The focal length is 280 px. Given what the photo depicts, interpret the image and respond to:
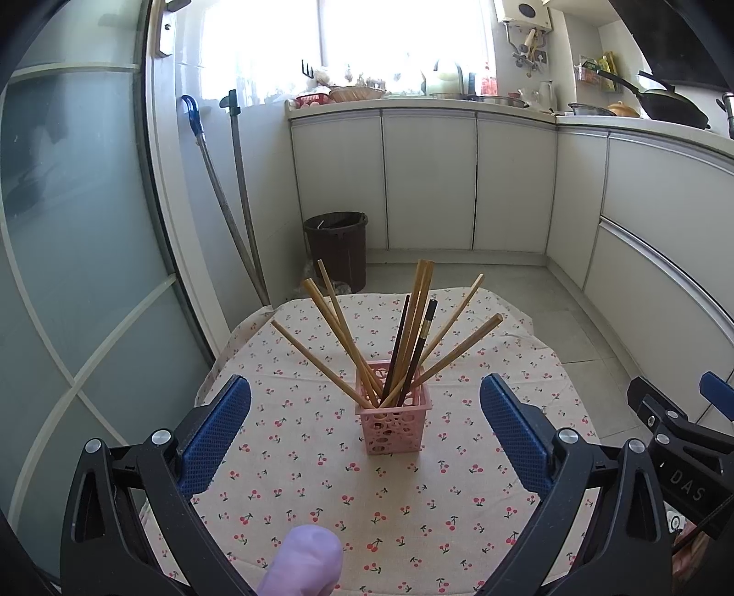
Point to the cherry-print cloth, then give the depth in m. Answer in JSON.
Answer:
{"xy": [321, 486], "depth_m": 0.281}

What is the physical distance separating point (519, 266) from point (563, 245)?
0.278 meters

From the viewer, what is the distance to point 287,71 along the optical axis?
935 millimetres

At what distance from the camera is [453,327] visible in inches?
20.21

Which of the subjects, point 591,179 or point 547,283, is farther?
point 547,283

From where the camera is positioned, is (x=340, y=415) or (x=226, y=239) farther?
(x=226, y=239)

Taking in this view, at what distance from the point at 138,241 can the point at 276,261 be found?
72.6 cm

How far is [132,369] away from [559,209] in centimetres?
150.5

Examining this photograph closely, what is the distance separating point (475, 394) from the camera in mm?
385

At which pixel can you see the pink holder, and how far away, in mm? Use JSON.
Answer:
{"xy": [395, 421], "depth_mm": 274}

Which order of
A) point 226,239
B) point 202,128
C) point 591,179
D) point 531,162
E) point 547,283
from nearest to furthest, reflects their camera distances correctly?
point 202,128
point 226,239
point 591,179
point 531,162
point 547,283

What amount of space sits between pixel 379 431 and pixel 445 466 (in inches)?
4.03

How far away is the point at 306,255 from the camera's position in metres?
1.299

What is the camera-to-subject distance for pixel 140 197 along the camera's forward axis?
0.300 m

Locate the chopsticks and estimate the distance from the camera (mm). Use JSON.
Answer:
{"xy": [404, 339], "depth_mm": 299}

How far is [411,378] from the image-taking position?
0.980 feet

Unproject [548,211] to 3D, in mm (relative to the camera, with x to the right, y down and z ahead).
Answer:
(863, -418, 1102)

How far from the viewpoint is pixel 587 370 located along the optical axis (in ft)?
2.226

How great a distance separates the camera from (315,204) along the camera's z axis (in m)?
1.238

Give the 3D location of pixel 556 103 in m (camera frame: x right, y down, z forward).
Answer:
(1.118, -1.160, 1.081)
